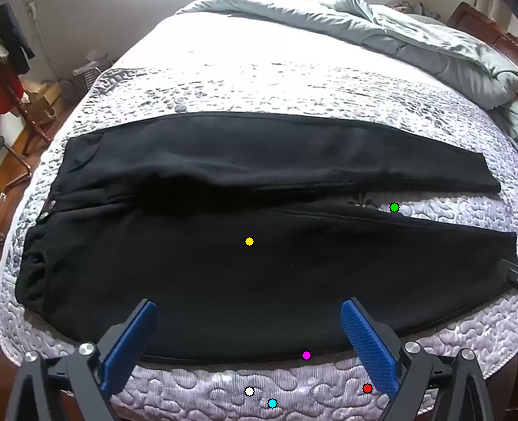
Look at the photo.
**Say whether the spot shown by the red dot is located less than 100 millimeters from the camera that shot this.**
no

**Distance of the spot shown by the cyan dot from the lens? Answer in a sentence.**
The camera sees the spot shown by the cyan dot at a depth of 164 millimeters.

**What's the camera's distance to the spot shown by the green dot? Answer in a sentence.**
In this image, the depth of the spot shown by the green dot is roughly 284 millimeters.

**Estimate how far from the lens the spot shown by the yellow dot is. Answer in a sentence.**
The spot shown by the yellow dot sits 243 millimeters from the camera.

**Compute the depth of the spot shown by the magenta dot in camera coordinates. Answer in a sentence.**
From the viewpoint of this photo, the spot shown by the magenta dot is 185 millimeters away.

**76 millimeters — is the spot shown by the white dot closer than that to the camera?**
no

